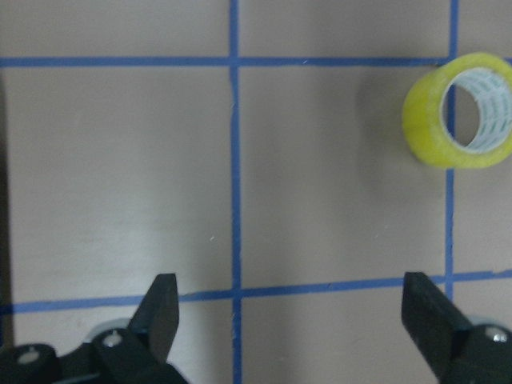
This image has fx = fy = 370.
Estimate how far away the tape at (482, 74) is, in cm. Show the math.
Real size ≈ 10.8 cm
Edge pixels: (457, 58), (457, 167)
Apparent size = 167 − 58 = 109 px
Depth = focal length × real size ÷ apparent size = 370 × 10.8 ÷ 109 = 36.7 cm
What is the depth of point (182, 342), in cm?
36.1
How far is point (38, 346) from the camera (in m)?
0.10
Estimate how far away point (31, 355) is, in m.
0.09
